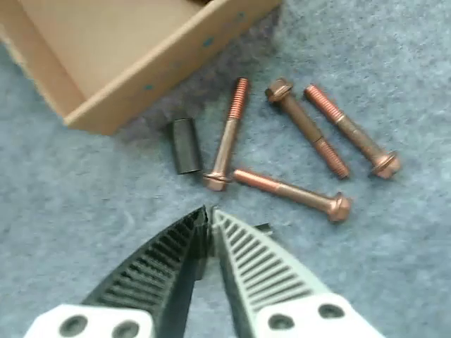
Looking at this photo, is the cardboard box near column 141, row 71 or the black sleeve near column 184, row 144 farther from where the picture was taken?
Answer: It's the black sleeve.
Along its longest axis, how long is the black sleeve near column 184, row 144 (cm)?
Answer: Looks like 3.5 cm.
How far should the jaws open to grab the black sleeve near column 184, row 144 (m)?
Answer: I'd put it at 0.015 m.
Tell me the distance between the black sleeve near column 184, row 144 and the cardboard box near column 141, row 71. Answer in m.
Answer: Approximately 0.052 m.
